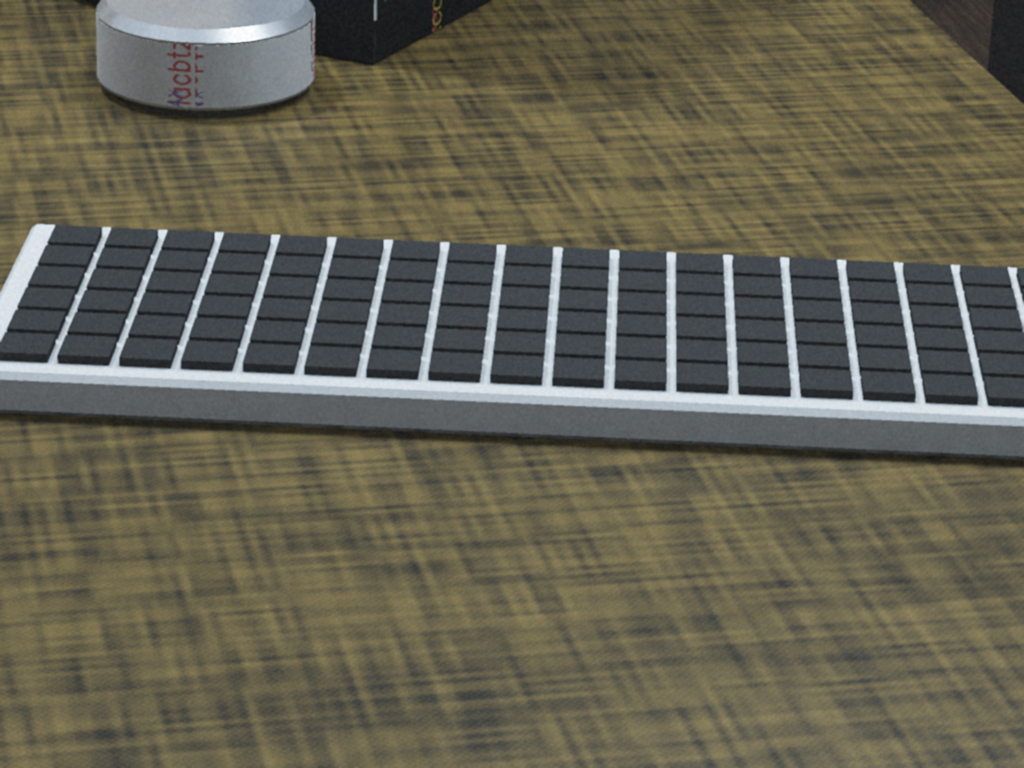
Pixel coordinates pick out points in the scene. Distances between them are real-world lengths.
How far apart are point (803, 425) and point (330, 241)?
19.9 centimetres

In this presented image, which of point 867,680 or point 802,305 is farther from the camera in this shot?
point 802,305

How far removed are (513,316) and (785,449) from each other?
10.4cm

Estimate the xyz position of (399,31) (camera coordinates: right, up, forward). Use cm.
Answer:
(-4.6, 14.3, 138.6)

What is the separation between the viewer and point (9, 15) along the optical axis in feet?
4.653

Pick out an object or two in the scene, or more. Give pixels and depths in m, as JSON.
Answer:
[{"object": "can", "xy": [205, 54], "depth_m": 1.293}]

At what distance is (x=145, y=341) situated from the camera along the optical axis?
3.470 feet

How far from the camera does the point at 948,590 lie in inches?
37.58

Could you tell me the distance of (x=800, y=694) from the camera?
896mm

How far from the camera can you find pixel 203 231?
114.7 centimetres

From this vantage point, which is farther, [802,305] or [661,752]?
[802,305]

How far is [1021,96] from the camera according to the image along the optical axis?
1996 mm

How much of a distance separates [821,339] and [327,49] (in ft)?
1.207

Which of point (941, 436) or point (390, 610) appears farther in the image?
point (941, 436)

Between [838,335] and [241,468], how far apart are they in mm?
199

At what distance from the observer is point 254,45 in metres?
1.298

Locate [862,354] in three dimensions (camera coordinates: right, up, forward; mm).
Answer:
(110, 9, 1066)

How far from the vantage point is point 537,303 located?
109.7cm
